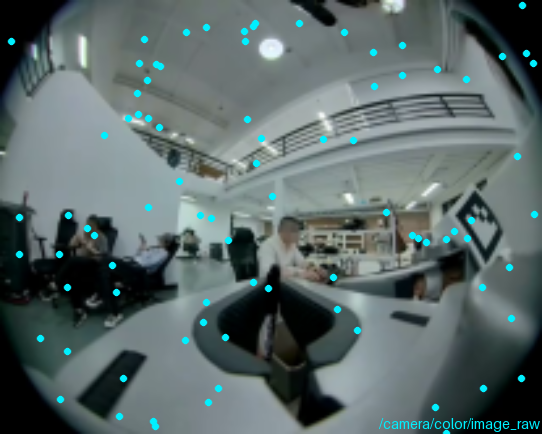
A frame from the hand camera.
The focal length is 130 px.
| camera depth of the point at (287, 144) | 313 cm |
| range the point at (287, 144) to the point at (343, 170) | 157 cm |
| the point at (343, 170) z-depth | 270 cm |
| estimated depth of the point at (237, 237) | 140 cm |
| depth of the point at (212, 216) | 491 cm |
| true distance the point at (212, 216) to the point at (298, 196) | 342 cm |
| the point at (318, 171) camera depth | 239 cm |
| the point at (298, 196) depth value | 433 cm |
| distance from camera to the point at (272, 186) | 350 cm |
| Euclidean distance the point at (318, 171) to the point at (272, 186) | 143 cm |
